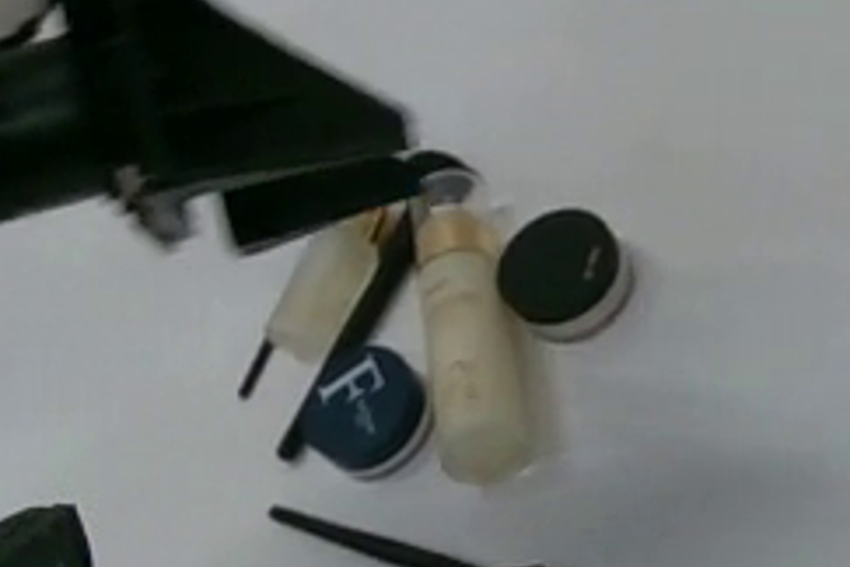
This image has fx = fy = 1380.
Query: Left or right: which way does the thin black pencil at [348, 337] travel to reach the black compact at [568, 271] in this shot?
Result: right
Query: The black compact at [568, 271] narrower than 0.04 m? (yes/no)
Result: no
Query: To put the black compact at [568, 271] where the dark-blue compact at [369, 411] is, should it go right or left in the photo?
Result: left
